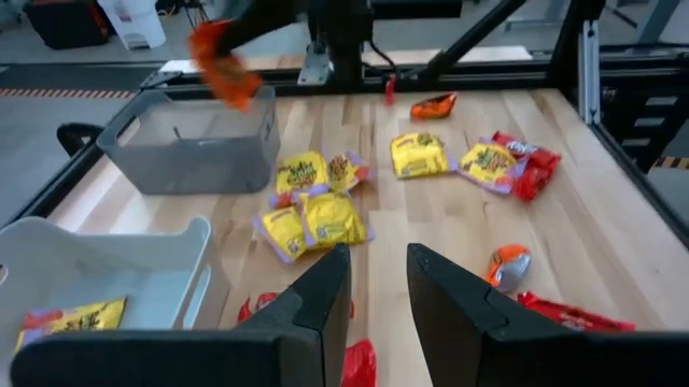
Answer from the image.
To centre the white tray at [68, 270] in view, should the wrist camera pan right or left? left
Would the white tray at [68, 270] be right of centre in a horizontally flipped copy of this image? yes
Of the gripper's left or right sides in the wrist camera view, which one has the red candy packet at [579, 320]? right
